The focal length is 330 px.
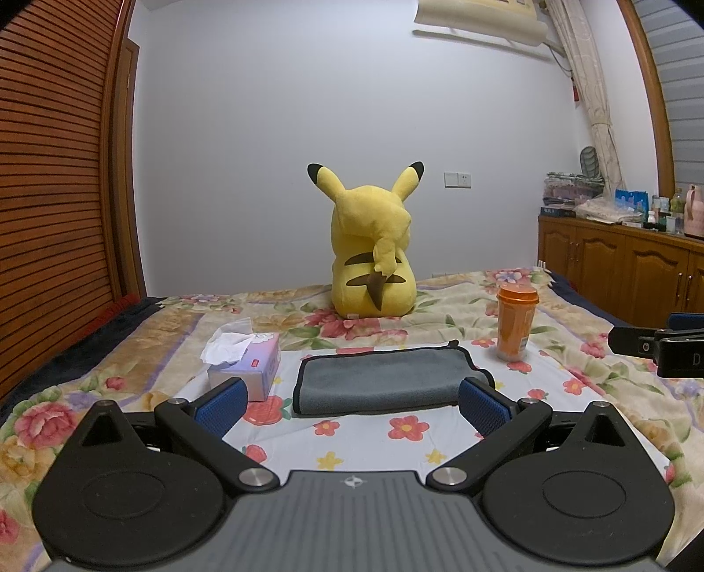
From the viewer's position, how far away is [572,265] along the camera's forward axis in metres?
1.594

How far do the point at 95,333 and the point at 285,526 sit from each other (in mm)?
870

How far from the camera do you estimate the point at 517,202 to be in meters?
1.850

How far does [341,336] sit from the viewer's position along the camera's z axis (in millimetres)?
769

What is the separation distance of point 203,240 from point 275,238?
0.446 meters

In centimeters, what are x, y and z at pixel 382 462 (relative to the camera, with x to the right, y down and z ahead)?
(3.1, 18.4, 35.2)

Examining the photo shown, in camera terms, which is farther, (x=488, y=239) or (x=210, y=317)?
(x=488, y=239)

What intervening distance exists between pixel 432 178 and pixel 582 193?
0.937 metres

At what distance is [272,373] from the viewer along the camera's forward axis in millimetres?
532

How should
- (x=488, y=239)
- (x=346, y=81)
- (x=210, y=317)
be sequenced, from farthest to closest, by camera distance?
(x=488, y=239) > (x=346, y=81) > (x=210, y=317)

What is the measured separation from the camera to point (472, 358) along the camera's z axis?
59.6cm

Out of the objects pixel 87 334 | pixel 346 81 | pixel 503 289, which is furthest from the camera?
pixel 346 81

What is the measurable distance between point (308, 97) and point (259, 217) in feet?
2.498

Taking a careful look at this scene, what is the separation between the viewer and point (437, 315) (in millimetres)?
856

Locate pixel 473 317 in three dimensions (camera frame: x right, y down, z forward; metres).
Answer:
(0.321, 0.033, 0.855)

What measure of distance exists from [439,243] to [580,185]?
0.970 metres

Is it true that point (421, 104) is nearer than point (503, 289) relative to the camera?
No

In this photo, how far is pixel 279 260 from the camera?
6.077ft

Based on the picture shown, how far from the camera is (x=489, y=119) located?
1.683 metres

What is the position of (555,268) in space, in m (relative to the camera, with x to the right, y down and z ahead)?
(1.252, -0.232, 1.774)

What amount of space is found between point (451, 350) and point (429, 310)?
31.3 centimetres

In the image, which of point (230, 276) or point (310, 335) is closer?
point (310, 335)

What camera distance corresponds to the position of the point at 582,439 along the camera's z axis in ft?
0.212
